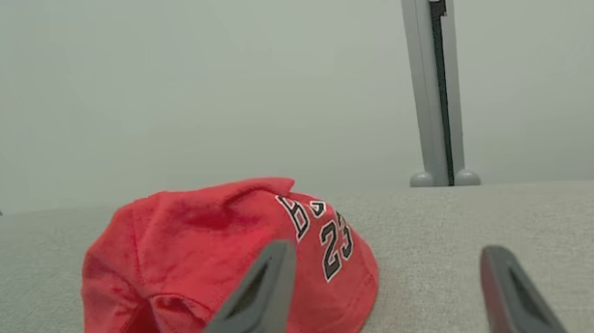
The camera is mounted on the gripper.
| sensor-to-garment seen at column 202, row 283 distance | 21.0 cm. |
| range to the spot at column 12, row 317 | 38.7 cm. |
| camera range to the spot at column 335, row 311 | 24.6 cm. |
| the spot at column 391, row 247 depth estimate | 33.9 cm. |
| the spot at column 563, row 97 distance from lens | 59.1 cm. |
